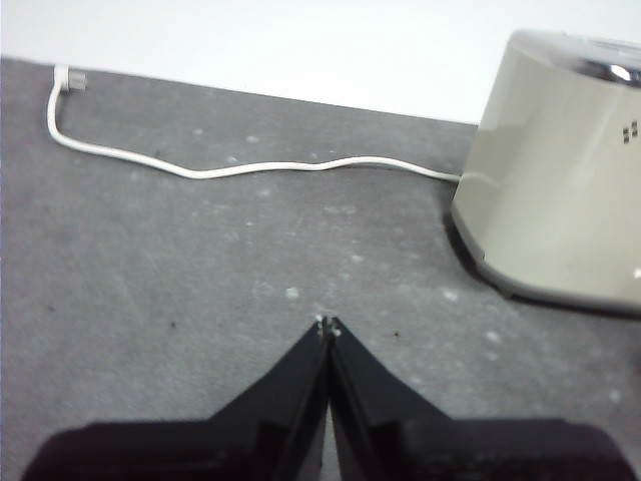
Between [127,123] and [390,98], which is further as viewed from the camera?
[390,98]

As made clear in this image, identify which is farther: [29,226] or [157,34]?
[157,34]

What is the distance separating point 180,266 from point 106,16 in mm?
517

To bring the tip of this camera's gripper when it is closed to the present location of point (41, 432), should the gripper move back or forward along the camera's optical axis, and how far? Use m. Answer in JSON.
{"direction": "forward", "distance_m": 0.083}

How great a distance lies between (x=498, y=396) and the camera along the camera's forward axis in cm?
28.0

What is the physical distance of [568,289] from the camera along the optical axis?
34.5cm

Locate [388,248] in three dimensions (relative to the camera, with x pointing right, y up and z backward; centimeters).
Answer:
(5.3, -0.6, -40.3)

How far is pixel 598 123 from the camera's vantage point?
11.07 inches

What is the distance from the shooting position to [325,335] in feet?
0.385

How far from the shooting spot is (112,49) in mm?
685

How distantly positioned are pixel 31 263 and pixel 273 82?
0.513 metres

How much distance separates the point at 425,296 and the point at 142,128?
15.15 inches

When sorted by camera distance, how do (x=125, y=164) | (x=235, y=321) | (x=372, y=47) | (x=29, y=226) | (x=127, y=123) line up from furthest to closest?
(x=372, y=47)
(x=127, y=123)
(x=125, y=164)
(x=29, y=226)
(x=235, y=321)

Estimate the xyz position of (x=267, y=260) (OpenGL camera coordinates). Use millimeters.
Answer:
(-48, -15, -359)

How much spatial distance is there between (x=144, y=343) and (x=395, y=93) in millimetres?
618

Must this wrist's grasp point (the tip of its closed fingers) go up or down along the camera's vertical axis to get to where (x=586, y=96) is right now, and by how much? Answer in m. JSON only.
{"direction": "up", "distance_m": 0.115}

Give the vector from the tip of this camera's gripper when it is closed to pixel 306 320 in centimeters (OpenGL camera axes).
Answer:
(-1.4, -2.7, -17.6)

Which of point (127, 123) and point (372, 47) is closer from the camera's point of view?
point (127, 123)

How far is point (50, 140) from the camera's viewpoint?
1.540 feet

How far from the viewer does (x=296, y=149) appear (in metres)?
0.560

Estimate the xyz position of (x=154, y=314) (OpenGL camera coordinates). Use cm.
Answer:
(-11.0, -4.7, -29.1)

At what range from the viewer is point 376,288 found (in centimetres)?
35.1

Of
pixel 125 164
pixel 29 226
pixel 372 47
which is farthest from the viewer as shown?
pixel 372 47

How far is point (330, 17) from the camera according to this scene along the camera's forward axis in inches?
27.15

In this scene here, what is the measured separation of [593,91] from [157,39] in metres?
0.618

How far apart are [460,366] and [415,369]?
0.032m

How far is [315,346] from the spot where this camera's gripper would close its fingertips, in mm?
23
